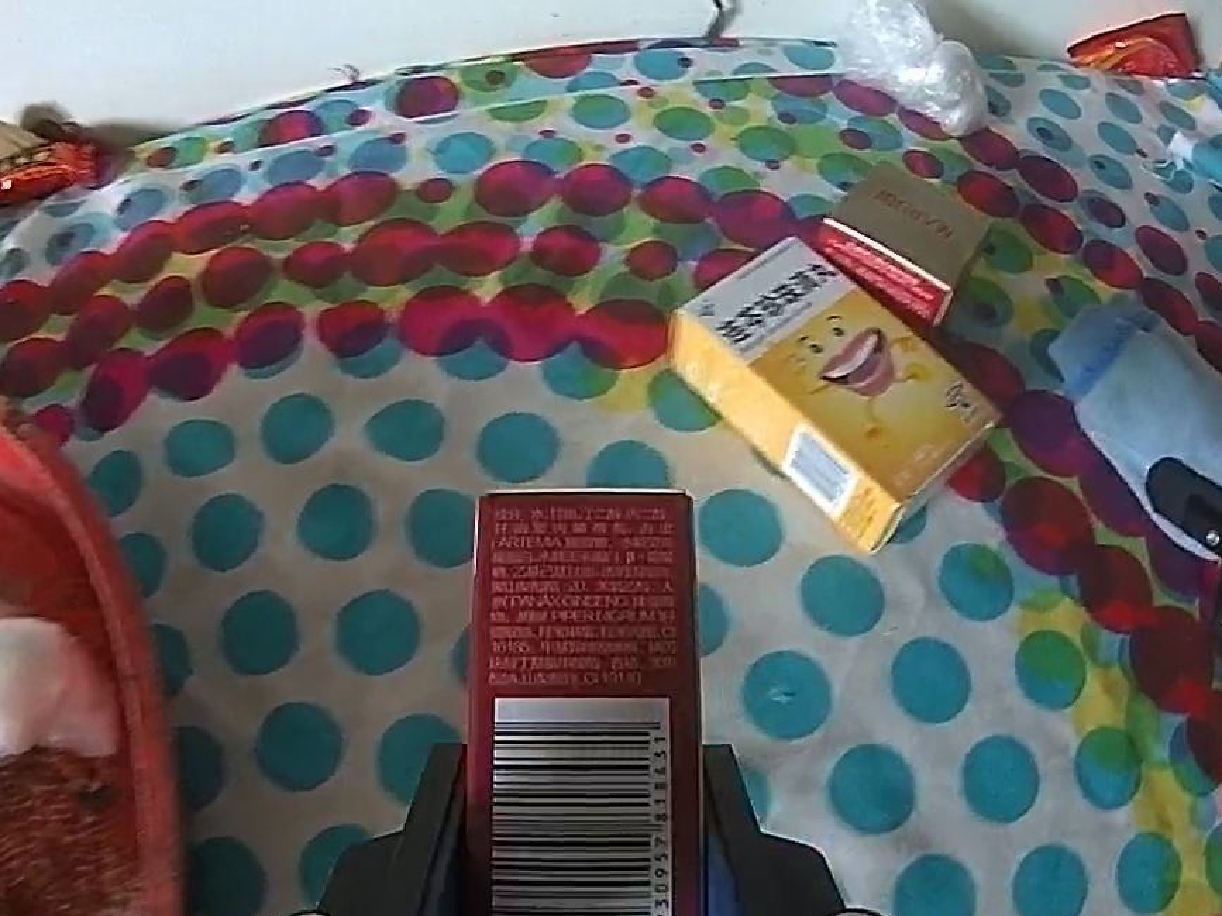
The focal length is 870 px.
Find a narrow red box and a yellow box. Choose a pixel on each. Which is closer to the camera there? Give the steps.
Narrow red box: pixel (582, 837), depth ≈ 9.4 cm
Yellow box: pixel (809, 367), depth ≈ 23.0 cm
Depths: 9.4 < 23.0
Closer: narrow red box
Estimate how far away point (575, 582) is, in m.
0.103
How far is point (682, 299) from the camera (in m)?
0.277
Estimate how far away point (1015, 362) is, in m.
0.268
